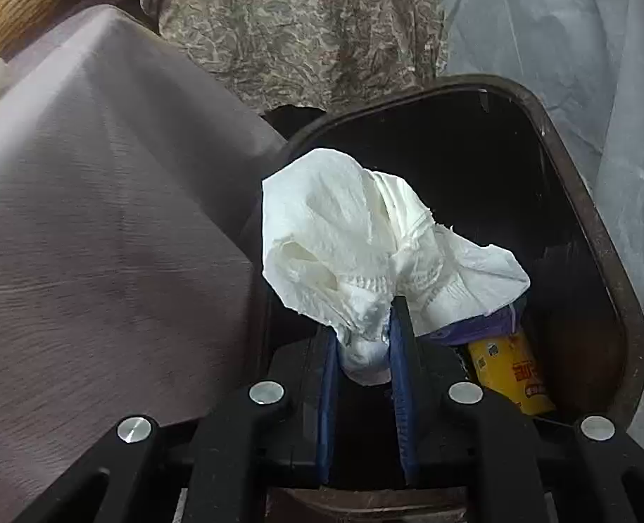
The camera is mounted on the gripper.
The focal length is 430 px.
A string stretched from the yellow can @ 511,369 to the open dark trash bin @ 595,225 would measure ten inches.
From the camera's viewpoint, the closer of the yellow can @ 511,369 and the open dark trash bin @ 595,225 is the open dark trash bin.
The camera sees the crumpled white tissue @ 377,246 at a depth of five inches.
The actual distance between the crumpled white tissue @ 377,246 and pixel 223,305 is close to six inches.
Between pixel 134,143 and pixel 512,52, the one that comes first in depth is pixel 134,143.
